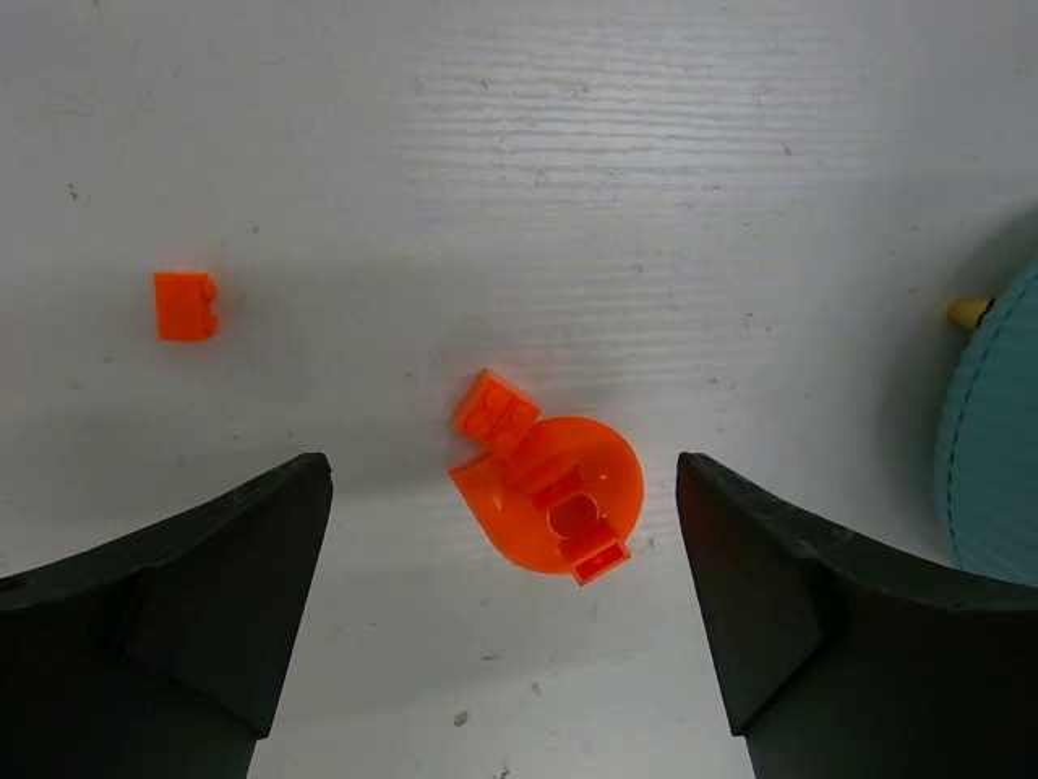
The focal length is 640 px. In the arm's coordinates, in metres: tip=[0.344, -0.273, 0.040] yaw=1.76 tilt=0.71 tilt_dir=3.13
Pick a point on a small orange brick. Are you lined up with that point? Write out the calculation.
Small orange brick: at (495, 409)
Where the gripper would land if lowered vertically: (492, 453)
Error right in the image ≈ 0.001 m
Error up in the image ≈ 0.012 m
Image right, in the arm's axes = (cos(yaw), sin(yaw)) = (cos(1.76), sin(1.76)) = (-0.188, 0.982)
Image up, in the arm's axes = (-sin(yaw), cos(yaw)) = (-0.982, -0.188)
Move = error right × image right + error up × image up = 0.001 × (-0.188, 0.982) + 0.012 × (-0.982, -0.188) = (-0.012, -0.001) m
Target = tip + move = (0.344, -0.273) + (-0.012, -0.001) = (0.332, -0.274) m
Distance to move = √((-0.012)² + (-0.001)²) = 0.012 m
Lined up (within 0.02 m)? 0.012 < 0.02, so yes
